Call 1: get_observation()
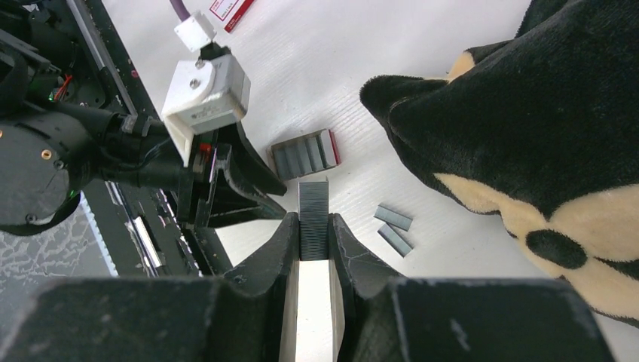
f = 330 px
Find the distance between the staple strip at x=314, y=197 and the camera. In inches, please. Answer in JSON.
{"answer_in": 5.3}

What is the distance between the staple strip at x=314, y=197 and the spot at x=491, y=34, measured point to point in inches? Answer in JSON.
{"answer_in": 10.8}

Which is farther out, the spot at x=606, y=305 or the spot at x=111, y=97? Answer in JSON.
{"answer": "spot at x=111, y=97"}

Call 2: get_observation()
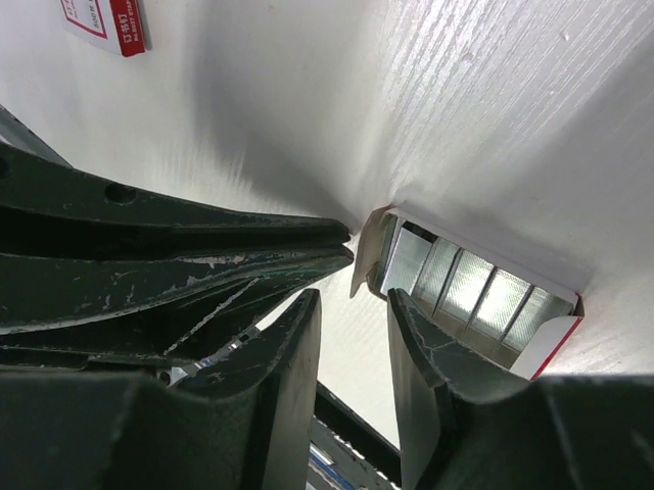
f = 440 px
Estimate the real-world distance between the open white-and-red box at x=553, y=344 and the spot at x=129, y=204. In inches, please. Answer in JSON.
{"answer_in": 5.7}

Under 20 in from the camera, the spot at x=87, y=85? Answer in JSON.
{"answer": true}

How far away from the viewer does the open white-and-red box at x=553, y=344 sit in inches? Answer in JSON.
{"answer_in": 5.4}

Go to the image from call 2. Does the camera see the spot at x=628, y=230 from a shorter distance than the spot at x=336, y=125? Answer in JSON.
{"answer": true}

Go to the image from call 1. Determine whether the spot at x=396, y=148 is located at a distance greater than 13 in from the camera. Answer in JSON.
{"answer": false}

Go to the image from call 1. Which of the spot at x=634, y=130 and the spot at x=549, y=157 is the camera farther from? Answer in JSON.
{"answer": "spot at x=549, y=157"}

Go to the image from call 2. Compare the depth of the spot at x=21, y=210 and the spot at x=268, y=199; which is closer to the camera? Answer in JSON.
{"answer": "spot at x=21, y=210"}

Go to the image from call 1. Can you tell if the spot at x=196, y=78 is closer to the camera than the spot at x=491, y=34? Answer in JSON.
{"answer": true}

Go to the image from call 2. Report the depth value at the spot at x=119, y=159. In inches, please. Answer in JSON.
{"answer_in": 10.3}

